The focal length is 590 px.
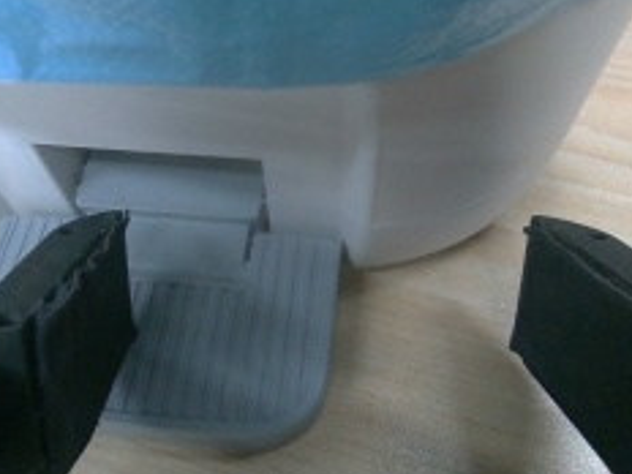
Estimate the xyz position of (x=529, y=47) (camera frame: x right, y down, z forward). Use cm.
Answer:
(2.6, -2.4, 7.4)

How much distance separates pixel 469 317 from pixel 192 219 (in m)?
0.06

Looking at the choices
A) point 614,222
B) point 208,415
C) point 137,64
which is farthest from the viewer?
point 614,222

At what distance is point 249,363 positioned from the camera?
0.11 meters

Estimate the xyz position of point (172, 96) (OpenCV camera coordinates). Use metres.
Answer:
(-0.021, -0.020, 0.084)

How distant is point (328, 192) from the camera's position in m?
0.10

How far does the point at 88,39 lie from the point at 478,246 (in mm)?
98

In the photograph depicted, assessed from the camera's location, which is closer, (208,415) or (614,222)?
(208,415)

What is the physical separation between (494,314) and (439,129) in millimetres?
52

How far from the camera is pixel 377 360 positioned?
0.388 feet

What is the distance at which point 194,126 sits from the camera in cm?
9.0

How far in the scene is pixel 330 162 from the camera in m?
0.09

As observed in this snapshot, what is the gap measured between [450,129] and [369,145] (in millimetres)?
12

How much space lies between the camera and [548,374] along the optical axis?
88 millimetres

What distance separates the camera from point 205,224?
4.67 inches

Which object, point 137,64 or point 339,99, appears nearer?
point 137,64

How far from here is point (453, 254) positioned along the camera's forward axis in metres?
0.13
